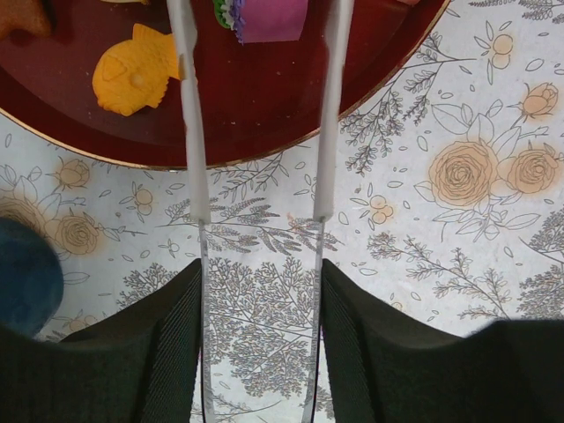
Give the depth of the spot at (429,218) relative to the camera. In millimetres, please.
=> Estimated at 233 mm.
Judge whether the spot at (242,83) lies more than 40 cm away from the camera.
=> no
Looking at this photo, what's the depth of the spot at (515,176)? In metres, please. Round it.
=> It's roughly 0.23 m from the lens.
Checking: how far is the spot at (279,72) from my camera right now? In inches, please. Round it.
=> Its depth is about 8 in.
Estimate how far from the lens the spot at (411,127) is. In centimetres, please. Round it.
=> About 22 cm from the camera.
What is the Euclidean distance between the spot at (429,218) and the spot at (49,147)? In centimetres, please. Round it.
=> About 23 cm, straight-line.
